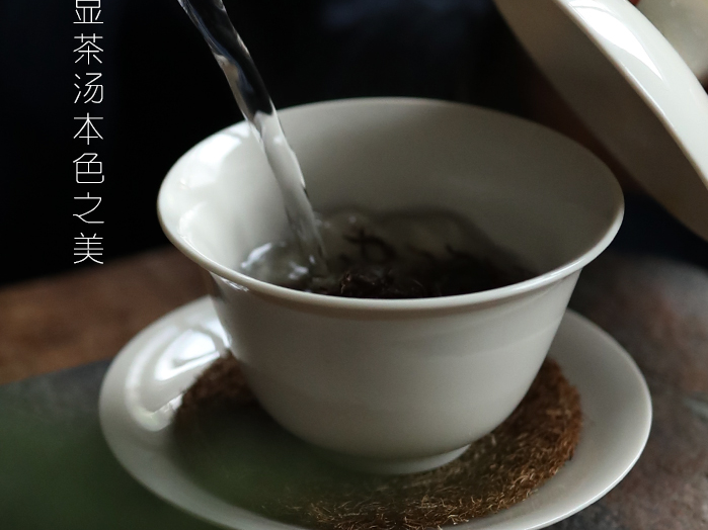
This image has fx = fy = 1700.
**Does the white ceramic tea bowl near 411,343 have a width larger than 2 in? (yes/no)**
Yes

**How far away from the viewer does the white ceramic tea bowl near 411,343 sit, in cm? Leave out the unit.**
32.1

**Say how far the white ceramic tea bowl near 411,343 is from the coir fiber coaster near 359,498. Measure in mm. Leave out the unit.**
44

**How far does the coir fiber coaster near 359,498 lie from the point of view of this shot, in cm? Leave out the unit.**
34.6

